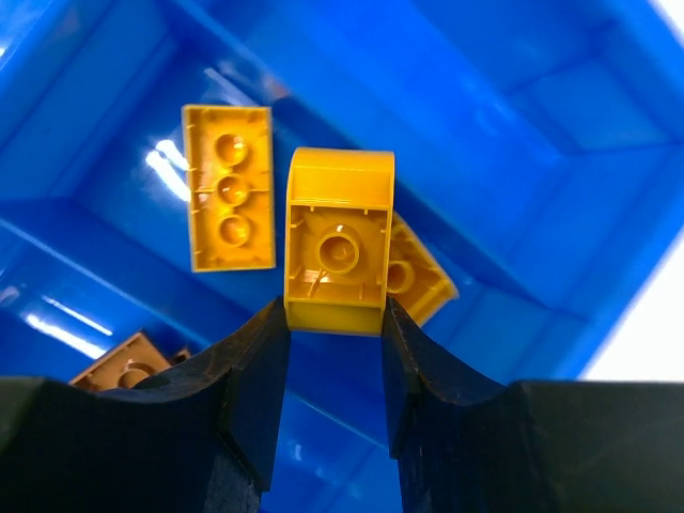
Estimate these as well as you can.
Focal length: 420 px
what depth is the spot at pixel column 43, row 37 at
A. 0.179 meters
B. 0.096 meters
B
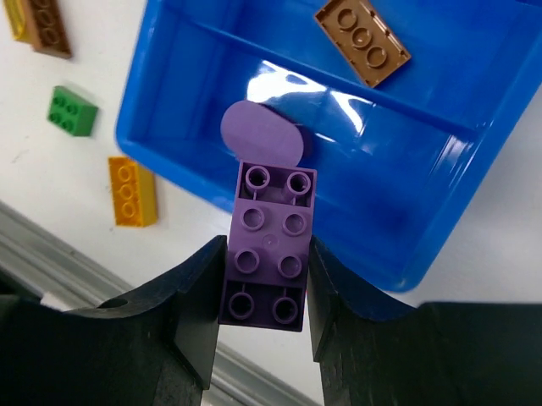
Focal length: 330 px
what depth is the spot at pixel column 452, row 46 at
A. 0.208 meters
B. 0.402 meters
A
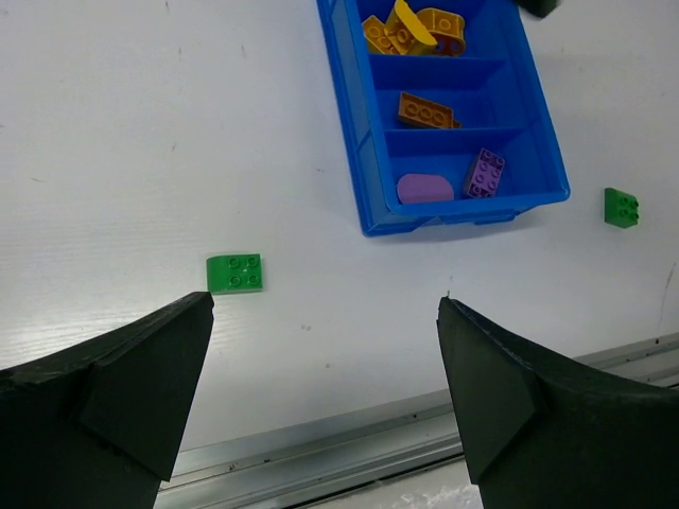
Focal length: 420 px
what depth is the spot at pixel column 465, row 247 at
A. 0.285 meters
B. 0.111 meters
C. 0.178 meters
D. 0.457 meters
D
